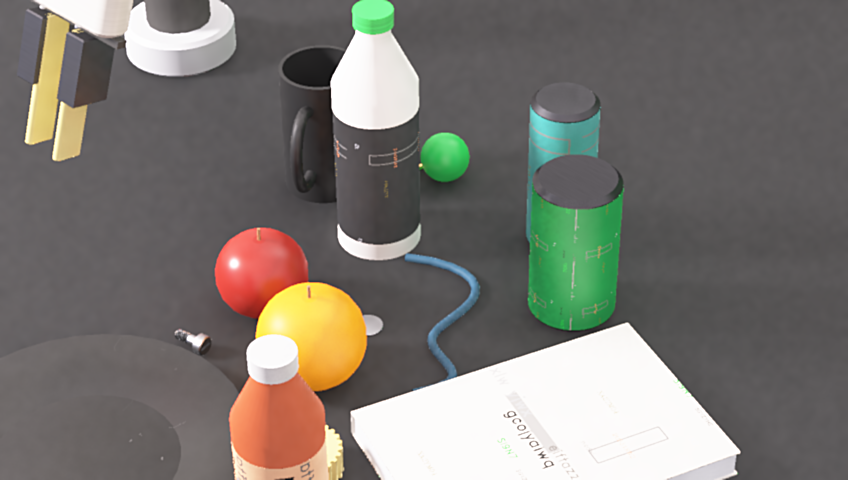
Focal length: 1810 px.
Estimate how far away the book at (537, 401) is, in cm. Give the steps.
Real span ~ 21.9 cm
Endpoints: (383, 401), (695, 401)
Span in pixels = 695 - 383 = 312 px
Distance = focal length * real span / span in pixels = 1810 * 21.9 / 312 = 127.0 cm
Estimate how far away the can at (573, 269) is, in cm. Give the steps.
Real span ~ 13.4 cm
Endpoints: (571, 331), (579, 154)
Span in pixels = sqrt((579 - 571)**2 + (331 - 154)**2) = 177 px
Distance = focal length * real span / span in pixels = 1810 * 13.4 / 177 = 137.0 cm
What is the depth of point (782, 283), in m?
1.406
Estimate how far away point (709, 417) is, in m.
1.256
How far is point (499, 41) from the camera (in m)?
1.696
